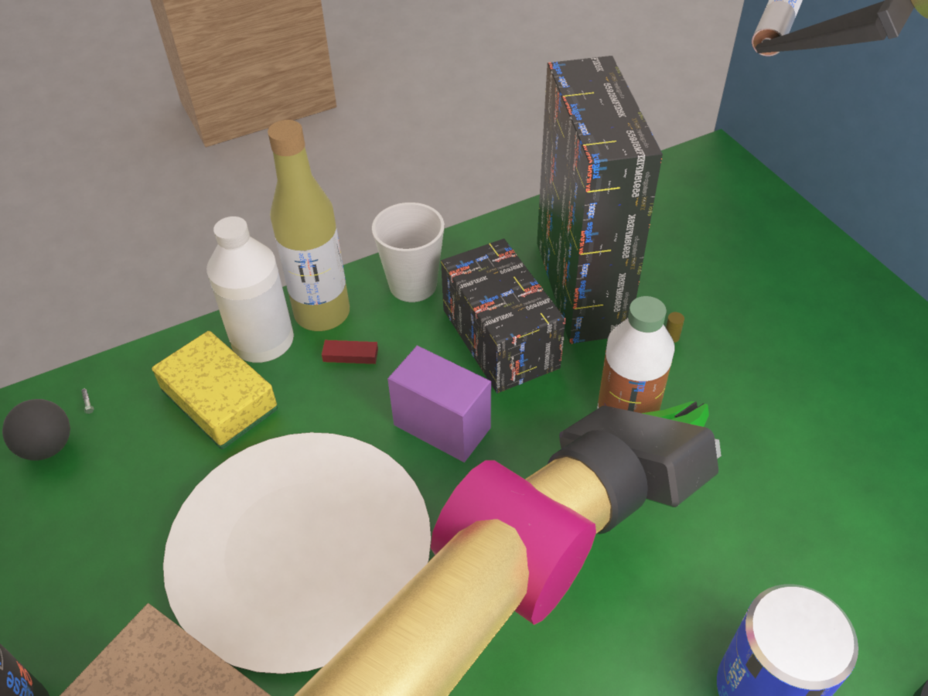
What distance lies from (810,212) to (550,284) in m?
0.331

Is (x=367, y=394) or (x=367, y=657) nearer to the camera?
(x=367, y=657)

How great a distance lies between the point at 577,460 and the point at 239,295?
0.370m

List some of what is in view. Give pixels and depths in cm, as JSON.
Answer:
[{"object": "sponge", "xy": [216, 389], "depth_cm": 84.5}, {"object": "block", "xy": [441, 403], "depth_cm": 78.3}]

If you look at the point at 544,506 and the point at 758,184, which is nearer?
the point at 544,506

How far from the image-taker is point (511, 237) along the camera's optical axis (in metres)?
1.029

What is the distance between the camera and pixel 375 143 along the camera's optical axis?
220.2 cm

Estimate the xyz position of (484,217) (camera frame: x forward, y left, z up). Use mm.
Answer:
(1052, -24, 153)

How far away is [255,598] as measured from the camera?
743mm

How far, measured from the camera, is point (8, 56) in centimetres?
249.1

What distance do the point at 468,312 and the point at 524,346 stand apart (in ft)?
0.226

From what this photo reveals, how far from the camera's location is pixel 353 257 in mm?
1938

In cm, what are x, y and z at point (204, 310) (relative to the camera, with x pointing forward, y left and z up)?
(184.5, 53.4, 7.7)

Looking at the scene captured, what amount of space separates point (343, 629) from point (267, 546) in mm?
108

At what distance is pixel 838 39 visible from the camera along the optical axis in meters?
0.541

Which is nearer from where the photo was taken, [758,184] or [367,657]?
[367,657]

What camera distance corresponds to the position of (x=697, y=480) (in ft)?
2.208

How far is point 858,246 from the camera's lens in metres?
1.008
